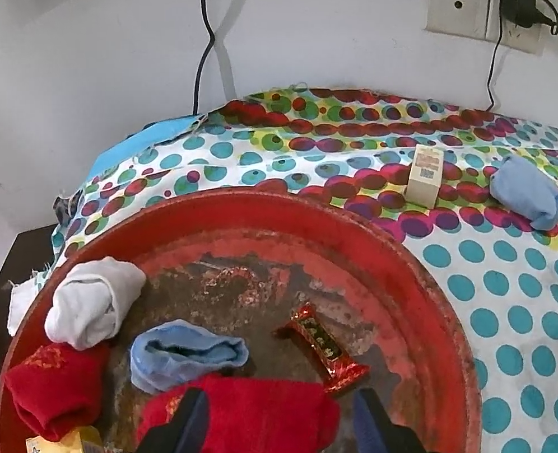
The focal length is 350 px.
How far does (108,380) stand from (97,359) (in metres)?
0.02

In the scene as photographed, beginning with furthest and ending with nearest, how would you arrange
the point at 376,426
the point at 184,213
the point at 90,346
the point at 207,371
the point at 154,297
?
the point at 184,213, the point at 154,297, the point at 90,346, the point at 207,371, the point at 376,426

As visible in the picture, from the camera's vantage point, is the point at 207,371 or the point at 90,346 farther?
the point at 90,346

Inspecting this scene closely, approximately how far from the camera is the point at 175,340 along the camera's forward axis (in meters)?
0.17

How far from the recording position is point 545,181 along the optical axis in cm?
26.5

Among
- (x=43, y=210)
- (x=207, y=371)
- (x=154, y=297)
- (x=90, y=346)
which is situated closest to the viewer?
(x=207, y=371)

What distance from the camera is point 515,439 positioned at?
0.15 metres

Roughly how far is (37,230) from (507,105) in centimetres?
85.8

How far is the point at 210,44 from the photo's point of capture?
0.38 meters

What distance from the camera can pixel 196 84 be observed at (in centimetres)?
40.8

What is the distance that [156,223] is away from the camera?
277mm

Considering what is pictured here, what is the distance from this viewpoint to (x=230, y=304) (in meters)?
0.24

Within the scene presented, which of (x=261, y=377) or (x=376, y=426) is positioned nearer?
(x=376, y=426)

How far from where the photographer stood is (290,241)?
0.909ft

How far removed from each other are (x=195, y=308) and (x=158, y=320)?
0.03 meters

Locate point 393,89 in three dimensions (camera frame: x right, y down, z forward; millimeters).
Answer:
(147, -187, 414)

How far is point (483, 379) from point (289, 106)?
348mm

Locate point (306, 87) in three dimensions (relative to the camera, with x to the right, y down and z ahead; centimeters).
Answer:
(3.4, -18.4, 42.1)

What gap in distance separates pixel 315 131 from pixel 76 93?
34.1 centimetres

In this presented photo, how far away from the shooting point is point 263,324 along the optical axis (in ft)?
0.75

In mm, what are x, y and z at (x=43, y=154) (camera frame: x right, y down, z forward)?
(-392, -145, 478)

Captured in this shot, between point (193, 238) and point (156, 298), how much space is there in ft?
0.21

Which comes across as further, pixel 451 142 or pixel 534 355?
pixel 451 142
